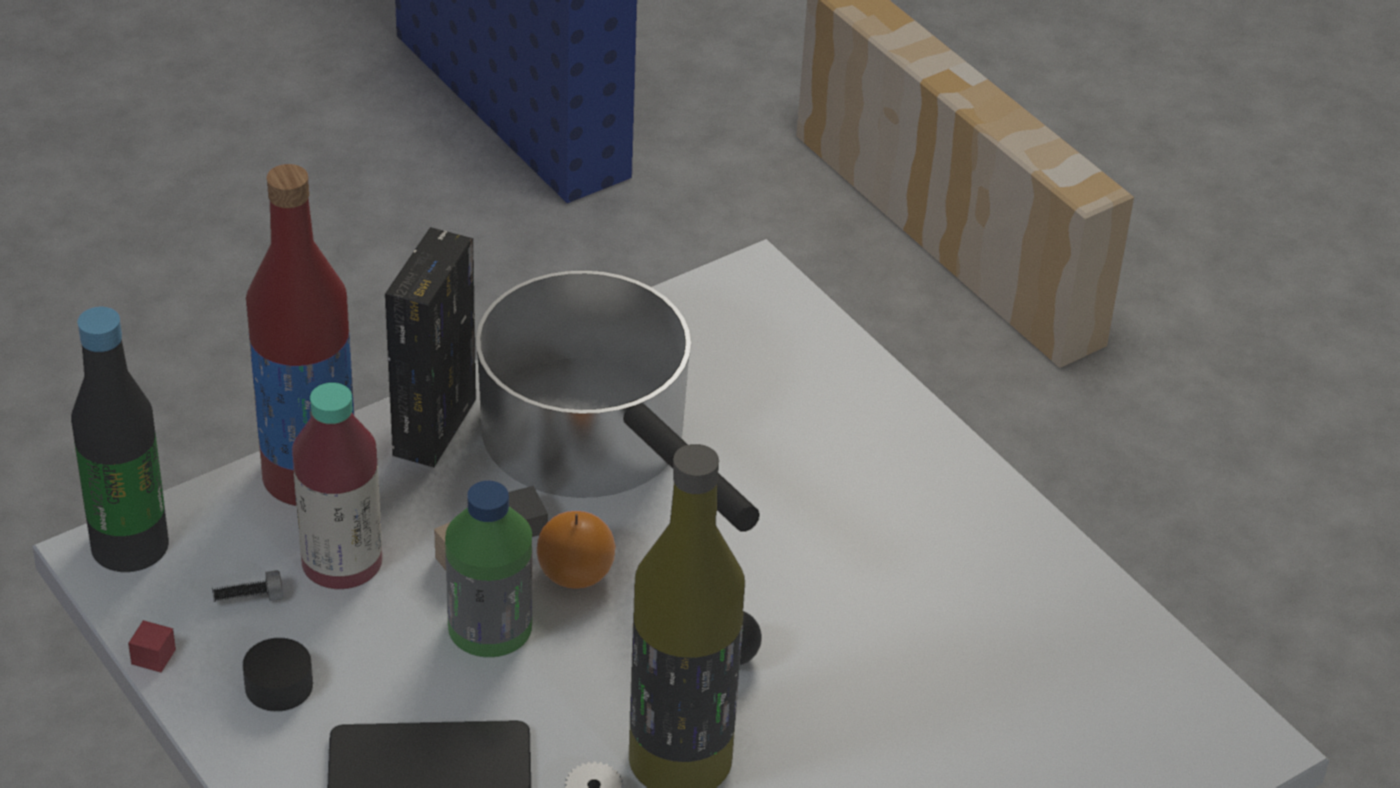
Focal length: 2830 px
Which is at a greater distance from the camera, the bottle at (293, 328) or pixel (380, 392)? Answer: Pixel (380, 392)
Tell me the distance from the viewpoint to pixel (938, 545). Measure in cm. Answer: Approx. 223 centimetres
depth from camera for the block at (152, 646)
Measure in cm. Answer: Approx. 208 centimetres
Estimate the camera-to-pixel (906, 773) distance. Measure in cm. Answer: Approx. 205 centimetres
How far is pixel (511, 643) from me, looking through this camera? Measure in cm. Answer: Approx. 212 centimetres
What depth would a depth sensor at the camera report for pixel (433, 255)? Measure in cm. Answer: Approx. 219 centimetres
